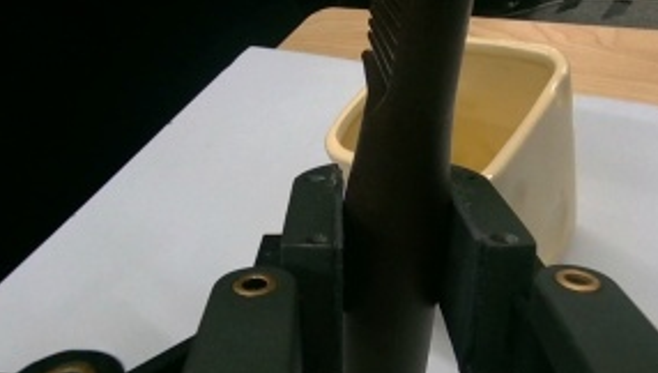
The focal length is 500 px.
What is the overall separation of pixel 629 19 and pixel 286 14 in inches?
37.27

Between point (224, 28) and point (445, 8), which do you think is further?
point (224, 28)

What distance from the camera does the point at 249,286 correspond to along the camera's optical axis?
7.7cm

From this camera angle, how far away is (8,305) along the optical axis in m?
0.407

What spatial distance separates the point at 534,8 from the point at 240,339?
1.746 meters

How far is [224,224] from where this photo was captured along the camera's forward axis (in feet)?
1.232

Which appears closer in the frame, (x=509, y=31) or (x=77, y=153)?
(x=509, y=31)

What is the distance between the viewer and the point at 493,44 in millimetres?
216

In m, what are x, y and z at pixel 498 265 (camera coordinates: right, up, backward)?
(0.026, -0.012, -0.075)

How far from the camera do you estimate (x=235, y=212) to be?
379 millimetres

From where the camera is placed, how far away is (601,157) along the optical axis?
11.32 inches

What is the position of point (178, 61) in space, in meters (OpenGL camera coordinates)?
(-0.309, 0.257, -1.062)

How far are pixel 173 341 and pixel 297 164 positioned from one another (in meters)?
0.155

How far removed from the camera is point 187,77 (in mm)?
1089

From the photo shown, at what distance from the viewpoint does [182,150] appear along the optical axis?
1.511 feet

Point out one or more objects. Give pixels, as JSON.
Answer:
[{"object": "cream square ceramic cup", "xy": [525, 116]}]

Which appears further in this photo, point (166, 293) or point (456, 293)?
point (166, 293)

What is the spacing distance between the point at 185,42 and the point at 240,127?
0.700m
